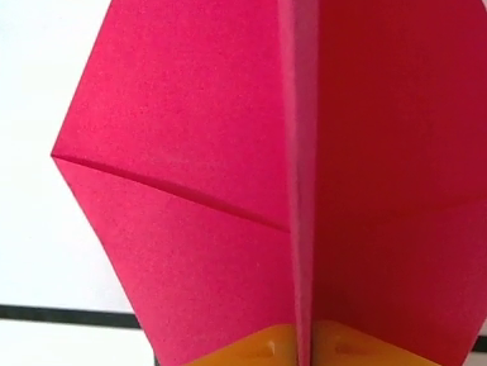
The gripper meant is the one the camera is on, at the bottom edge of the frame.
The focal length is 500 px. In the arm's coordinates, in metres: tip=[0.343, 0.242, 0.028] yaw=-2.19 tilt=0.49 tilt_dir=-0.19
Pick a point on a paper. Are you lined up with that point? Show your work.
Paper: at (299, 142)
Spot straight below the gripper: (321, 321)
Gap right in the picture ≈ -0.001 m
Gap up in the picture ≈ 0.039 m
Picture right, in the arm's axes = (cos(yaw), sin(yaw)) = (cos(-2.19), sin(-2.19)) = (-0.580, -0.814)
Picture up, in the arm's axes = (-sin(yaw), cos(yaw)) = (0.814, -0.580)
Move = gap right · picture right + gap up · picture up = -0.001 · (-0.580, -0.814) + 0.039 · (0.814, -0.580) = (0.032, -0.022) m
Target = tip + move = (0.343, 0.242) + (0.032, -0.022) = (0.375, 0.220) m
Length of the move = √(0.032² + (-0.022)²) = 0.039 m
Lined up (within 0.02 m)? 0.039 ≥ 0.02, so no
